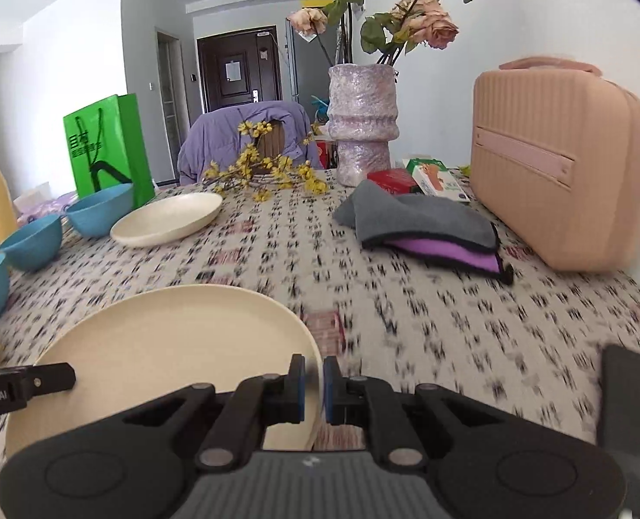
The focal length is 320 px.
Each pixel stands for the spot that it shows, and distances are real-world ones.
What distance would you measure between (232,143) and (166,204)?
72.7 cm

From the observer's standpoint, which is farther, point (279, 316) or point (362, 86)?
point (362, 86)

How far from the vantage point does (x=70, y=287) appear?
0.340m

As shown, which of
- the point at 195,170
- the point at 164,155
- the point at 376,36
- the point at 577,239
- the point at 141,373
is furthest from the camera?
the point at 164,155

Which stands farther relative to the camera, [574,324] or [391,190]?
[391,190]

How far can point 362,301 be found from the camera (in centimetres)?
28.3

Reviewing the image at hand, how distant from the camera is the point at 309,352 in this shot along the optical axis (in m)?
0.148

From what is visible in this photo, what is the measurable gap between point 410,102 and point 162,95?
291.7 centimetres

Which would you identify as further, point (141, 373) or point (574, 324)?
point (574, 324)

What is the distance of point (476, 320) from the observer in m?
0.249

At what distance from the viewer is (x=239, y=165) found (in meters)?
0.579

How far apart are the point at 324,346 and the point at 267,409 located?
0.155m

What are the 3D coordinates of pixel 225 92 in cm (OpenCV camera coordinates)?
(-136.3, -251.1, 416.6)

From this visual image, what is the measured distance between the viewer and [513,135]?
1.112 feet

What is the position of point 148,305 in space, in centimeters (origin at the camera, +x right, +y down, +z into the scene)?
(-11.6, 3.0, 19.5)

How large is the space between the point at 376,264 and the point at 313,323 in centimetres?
11.2

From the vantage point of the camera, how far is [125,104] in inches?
21.09

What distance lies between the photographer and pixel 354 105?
0.514 metres

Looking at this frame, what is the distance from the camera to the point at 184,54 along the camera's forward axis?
133.32 inches

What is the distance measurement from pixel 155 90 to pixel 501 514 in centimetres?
367.2

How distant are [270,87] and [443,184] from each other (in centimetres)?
452.2

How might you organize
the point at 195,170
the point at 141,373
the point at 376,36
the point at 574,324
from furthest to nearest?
the point at 195,170 > the point at 376,36 > the point at 574,324 > the point at 141,373

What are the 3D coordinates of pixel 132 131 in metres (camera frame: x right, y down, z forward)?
(-0.405, -0.290, 0.578)
